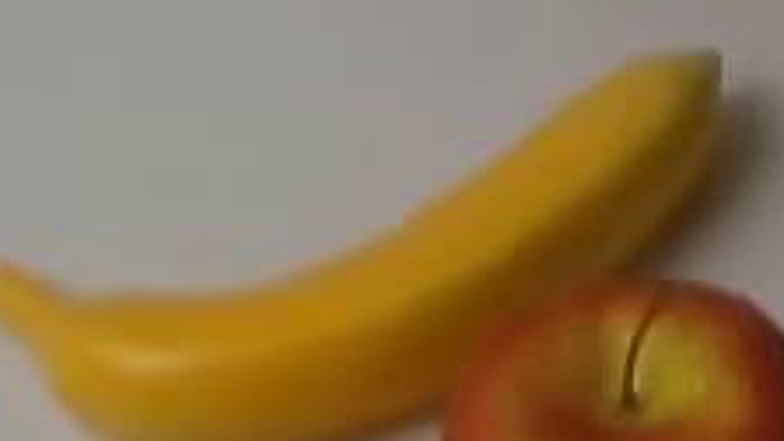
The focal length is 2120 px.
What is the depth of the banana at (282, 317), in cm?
53.4
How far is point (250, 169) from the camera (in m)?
0.568
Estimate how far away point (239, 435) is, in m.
0.494
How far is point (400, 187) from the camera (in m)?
0.555
